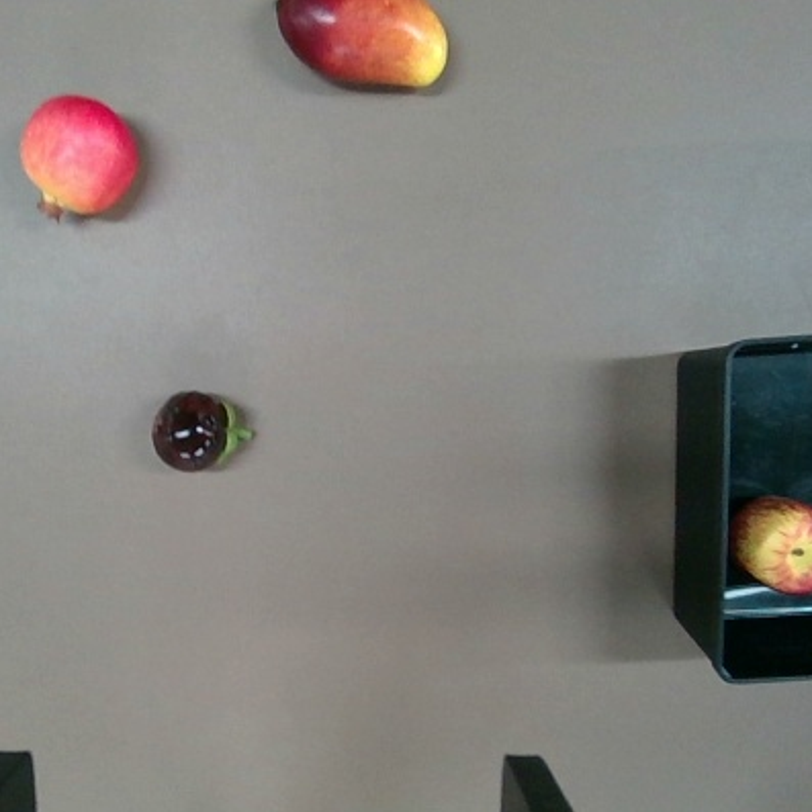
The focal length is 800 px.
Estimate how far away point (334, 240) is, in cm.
60.9
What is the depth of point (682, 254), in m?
0.601
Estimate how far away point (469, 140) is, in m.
0.591
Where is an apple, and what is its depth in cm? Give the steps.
Pixel: (786, 547)
Opposite edges: (766, 586), (807, 505)
Apparent span = sqrt((807 - 766)**2 + (586 - 505)**2) = 91 px
Actual span ~ 6.5 cm
Distance from the camera = focal length * actual span / apparent span = 800 * 6.5 / 91 = 57.1 cm
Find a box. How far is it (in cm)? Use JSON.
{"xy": [700, 510], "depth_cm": 58.2}
